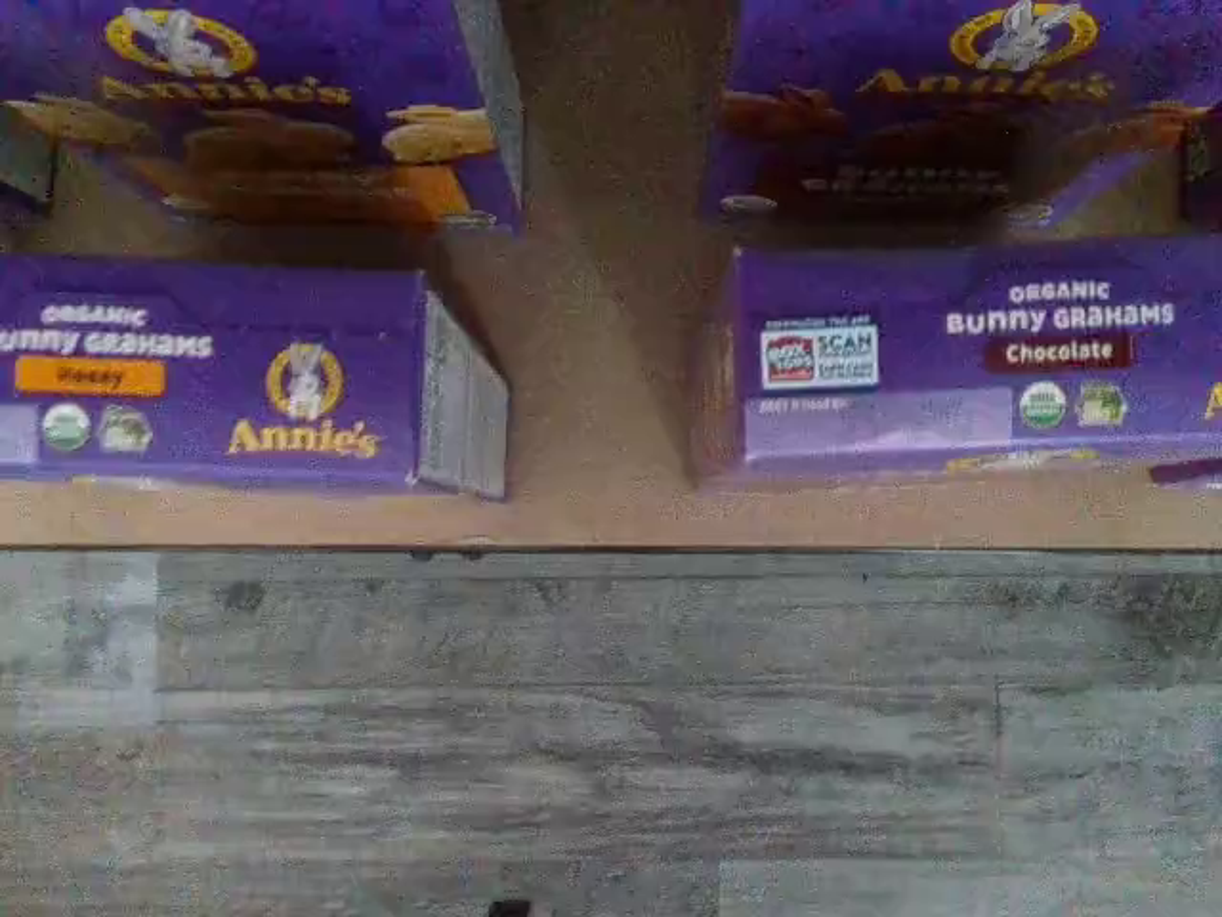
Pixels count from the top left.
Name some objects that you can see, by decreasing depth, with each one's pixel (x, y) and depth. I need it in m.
1. purple cracker box: [1028, 111]; 0.326 m
2. purple cracker box: [396, 111]; 0.323 m
3. purple cracker box: [138, 371]; 0.247 m
4. purple cracker box: [825, 367]; 0.246 m

